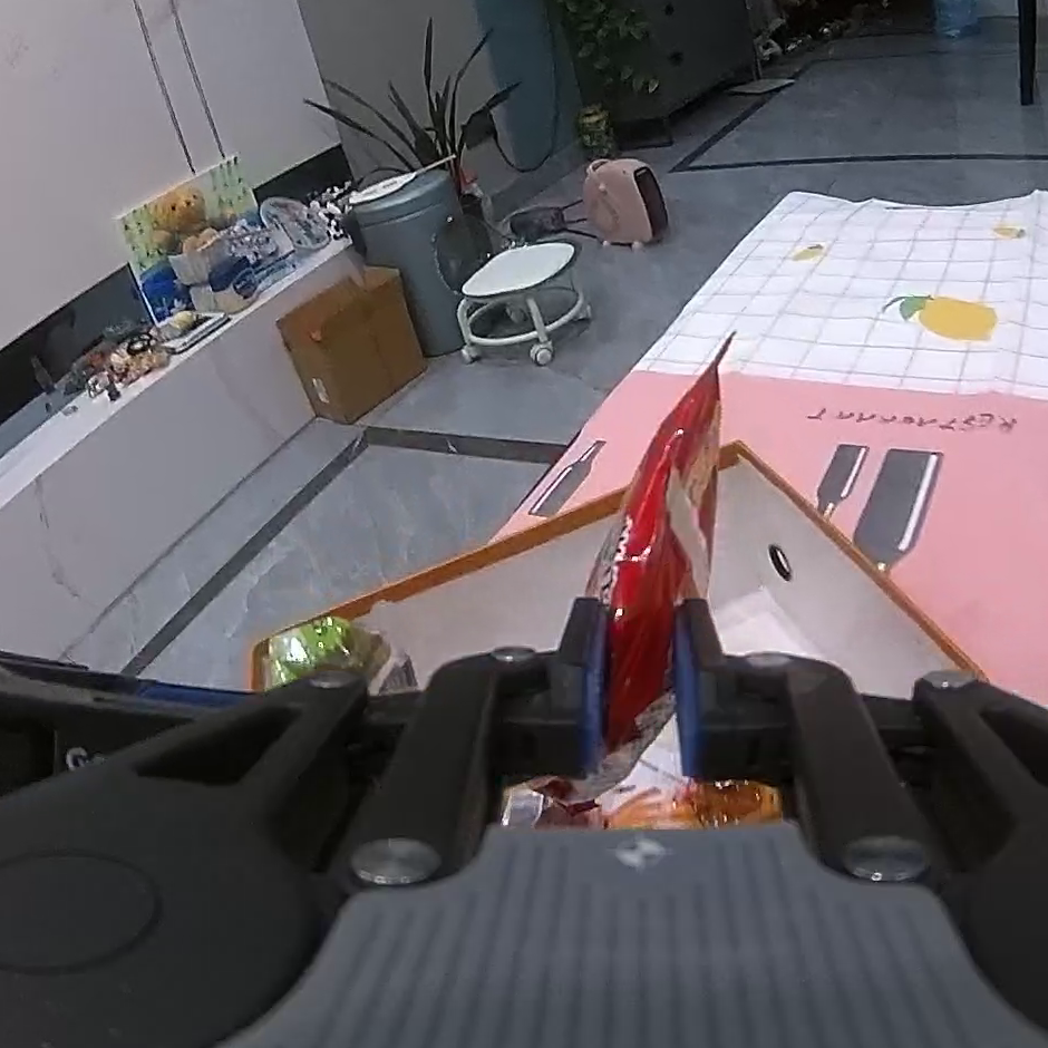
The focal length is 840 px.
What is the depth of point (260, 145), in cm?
187.0
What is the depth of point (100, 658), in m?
1.233
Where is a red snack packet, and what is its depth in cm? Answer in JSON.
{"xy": [652, 563], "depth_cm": 13.6}
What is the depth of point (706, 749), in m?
0.091
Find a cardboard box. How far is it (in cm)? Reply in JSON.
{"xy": [355, 351], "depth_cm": 171.8}
